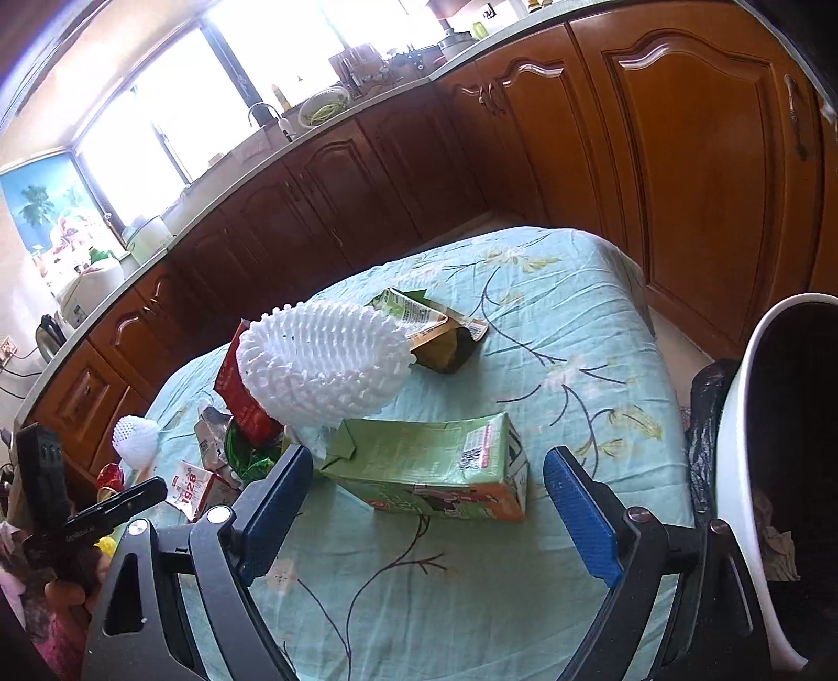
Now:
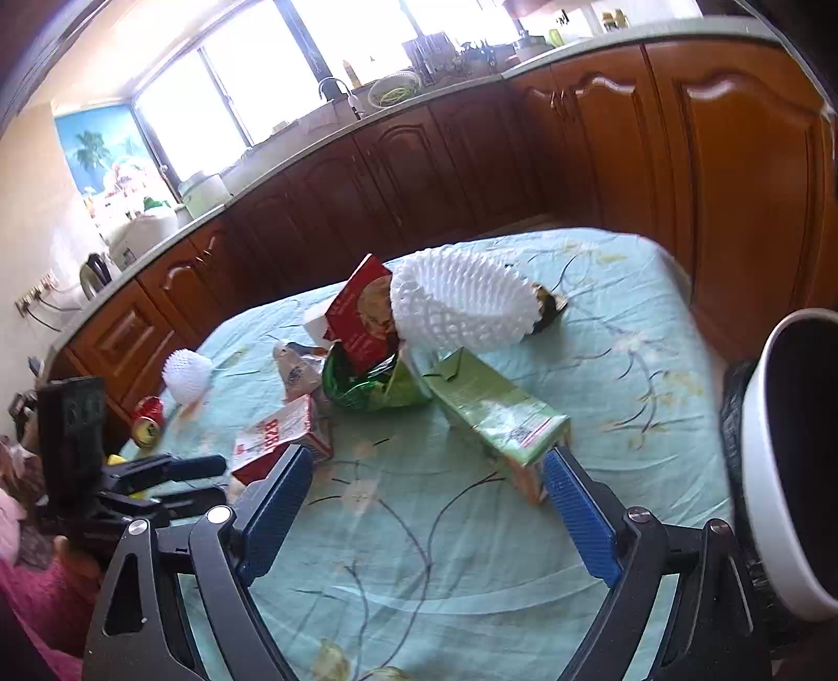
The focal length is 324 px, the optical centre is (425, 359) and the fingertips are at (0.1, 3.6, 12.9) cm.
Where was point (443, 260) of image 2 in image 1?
[291, 317]
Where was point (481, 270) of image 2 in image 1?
[333, 320]
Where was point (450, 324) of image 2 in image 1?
[299, 391]
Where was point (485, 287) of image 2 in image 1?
[341, 338]
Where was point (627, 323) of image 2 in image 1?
[560, 348]
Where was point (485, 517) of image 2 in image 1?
[399, 604]
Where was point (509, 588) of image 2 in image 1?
[429, 679]
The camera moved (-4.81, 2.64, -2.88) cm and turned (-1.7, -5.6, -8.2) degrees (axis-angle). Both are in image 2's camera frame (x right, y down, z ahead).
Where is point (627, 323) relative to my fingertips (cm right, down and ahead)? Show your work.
Match in image 1: (560, 348)
Lens distortion: too large to triangulate
Estimated depth ≈ 19.9 cm
Right of the camera ≈ 14.5 cm
Down from the camera ≈ -2.6 cm
Offset = (right, down, depth) - fingertips = (14.5, -2.6, 19.9) - (0.1, 3.6, 12.9) = (14.4, -6.2, 7.0) cm
Between the fingers? no
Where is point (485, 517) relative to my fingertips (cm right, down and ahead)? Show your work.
Match in image 1: (399, 604)
Lens distortion: too large to triangulate
Estimated depth ≈ 15.2 cm
Right of the camera ≈ 3.1 cm
Down from the camera ≈ 8.2 cm
Offset = (right, down, depth) - fingertips = (3.1, 8.2, 15.2) - (0.1, 3.6, 12.9) = (3.0, 4.6, 2.3) cm
Between the fingers? no
